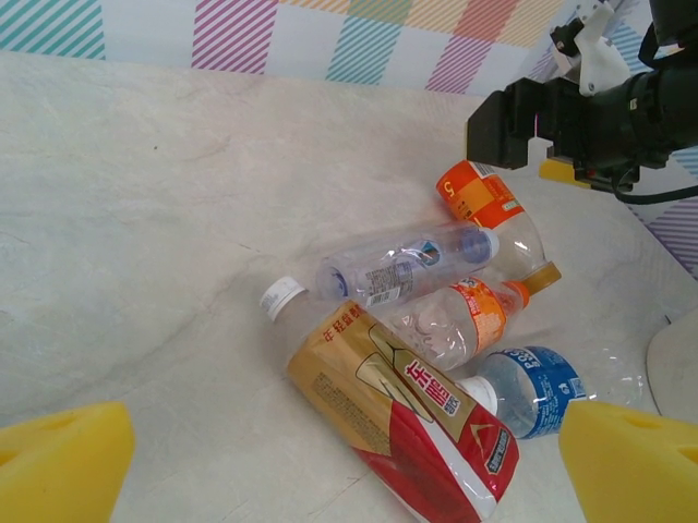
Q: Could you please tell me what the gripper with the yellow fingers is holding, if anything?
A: Nothing; it appears to be open.
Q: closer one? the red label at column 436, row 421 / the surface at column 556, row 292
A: the red label at column 436, row 421
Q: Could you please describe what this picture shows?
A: Several plastic bottles with colourful labels lie together on a pale surface, with yellow gripper fingers at the bottom edges and a dark robotic device at the upper right.
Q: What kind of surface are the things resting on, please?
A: A pale, marble-like surface.
